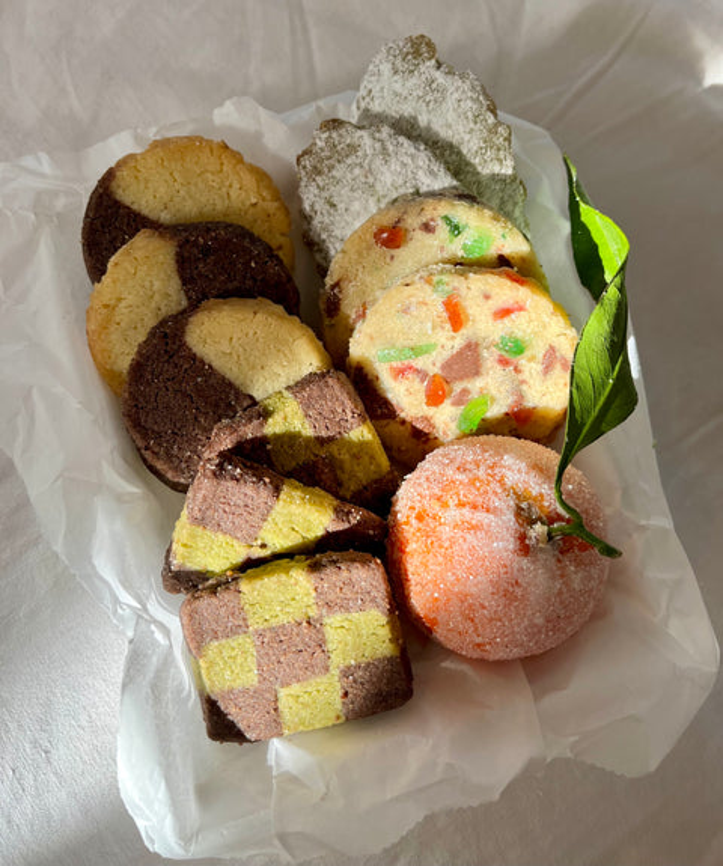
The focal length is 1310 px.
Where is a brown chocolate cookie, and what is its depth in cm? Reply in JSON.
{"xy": [176, 285], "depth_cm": 32.1}
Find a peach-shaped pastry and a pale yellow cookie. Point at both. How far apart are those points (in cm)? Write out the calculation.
Peach-shaped pastry: at (494, 548), depth ≈ 28.8 cm
Pale yellow cookie: at (463, 359), depth ≈ 31.2 cm
Offset in the image plane ≈ 4.3 cm
Depth offset = 31.2 − 28.8 = 2.4 cm
Total distance = √(offset in the image plane² + depth offset²) = √(4.3² + 2.4²) = 4.9 cm
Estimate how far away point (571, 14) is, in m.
0.413
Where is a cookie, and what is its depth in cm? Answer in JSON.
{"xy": [295, 646], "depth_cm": 29.2}
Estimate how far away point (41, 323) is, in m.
0.326
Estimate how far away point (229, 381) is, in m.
0.312
